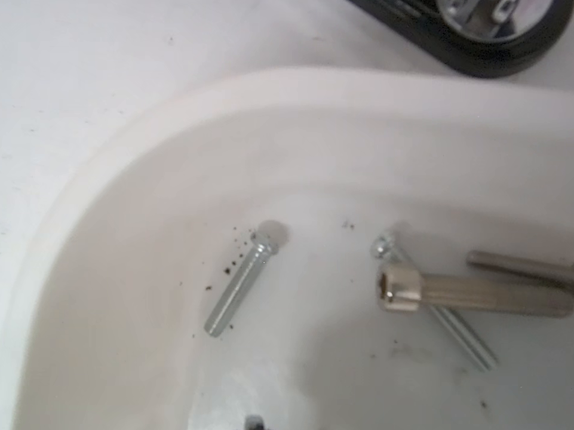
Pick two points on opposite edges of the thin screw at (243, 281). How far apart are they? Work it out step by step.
Physical size ~ 3.3 cm
Endpoints: (215, 336), (268, 236)
Size in the image = sqrt((268 - 215)**2 + (336 - 236)**2) = 113 px
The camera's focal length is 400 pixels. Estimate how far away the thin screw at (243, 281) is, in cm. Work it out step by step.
Depth = focal length * physical size / size in the image = 400 * 3.3 / 113 = 11.7 cm
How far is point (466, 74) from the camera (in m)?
0.11
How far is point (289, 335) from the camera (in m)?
0.12
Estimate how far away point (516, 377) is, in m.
0.11
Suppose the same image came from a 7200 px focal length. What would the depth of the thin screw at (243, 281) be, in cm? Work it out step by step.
Depth = focal length * physical size / size in the image = 7200 * 3.3 / 113 = 210.3 cm
